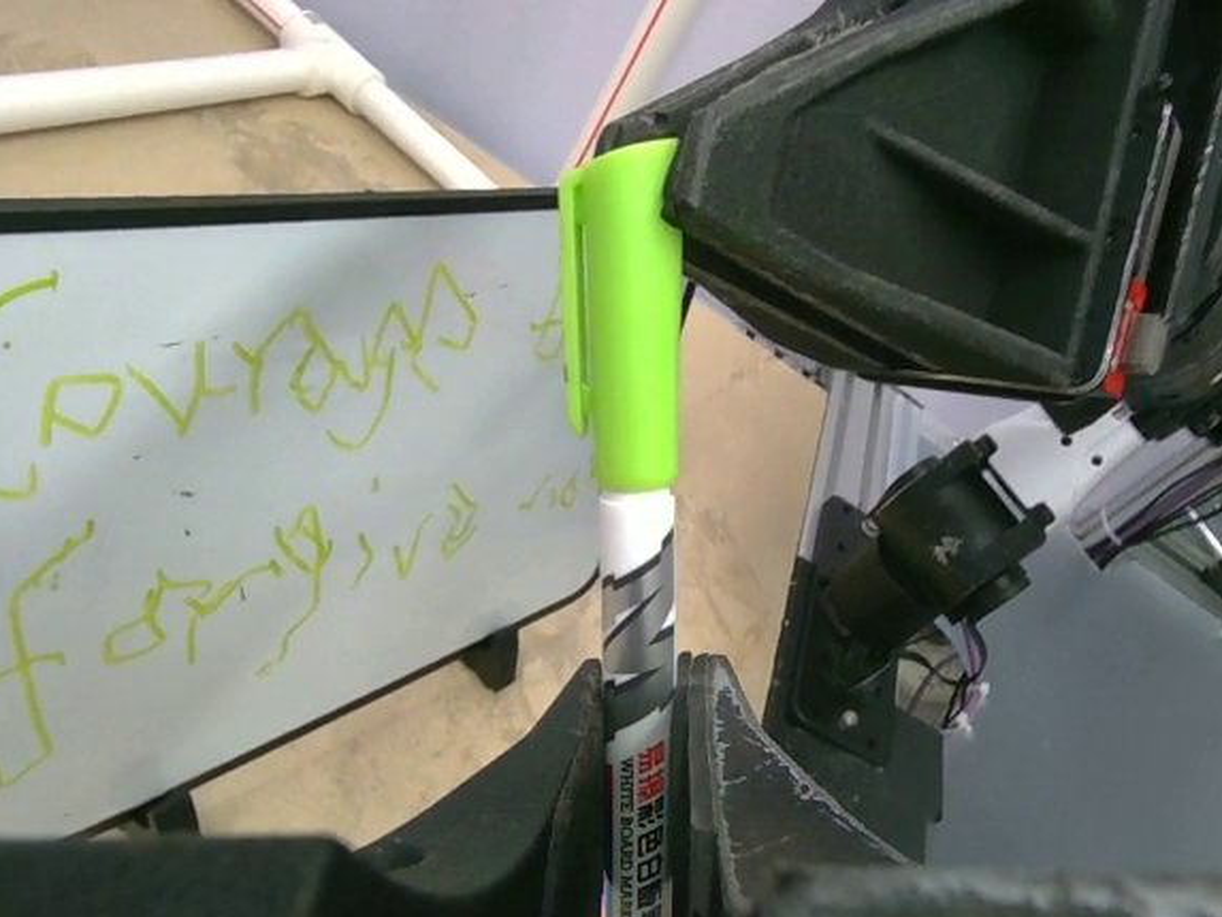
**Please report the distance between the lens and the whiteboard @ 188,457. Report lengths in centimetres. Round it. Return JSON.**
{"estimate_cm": 24}

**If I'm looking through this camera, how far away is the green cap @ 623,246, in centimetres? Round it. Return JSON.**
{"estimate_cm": 11}

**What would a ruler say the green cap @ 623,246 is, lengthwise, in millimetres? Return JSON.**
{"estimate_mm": 41}

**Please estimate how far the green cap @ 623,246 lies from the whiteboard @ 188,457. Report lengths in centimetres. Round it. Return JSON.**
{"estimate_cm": 18}

